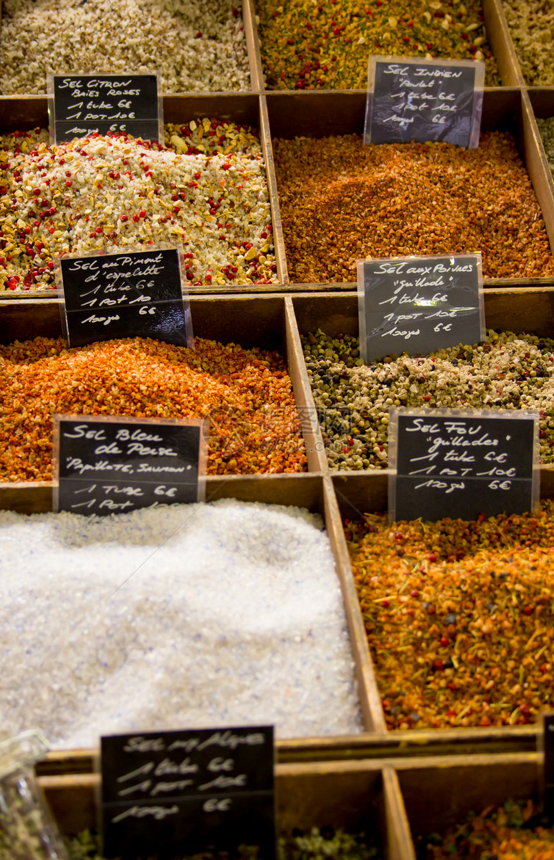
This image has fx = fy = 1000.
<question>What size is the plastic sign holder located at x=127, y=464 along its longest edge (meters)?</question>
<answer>~0.105 m.</answer>
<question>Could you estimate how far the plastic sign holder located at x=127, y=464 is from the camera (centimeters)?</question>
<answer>~68.4 cm.</answer>
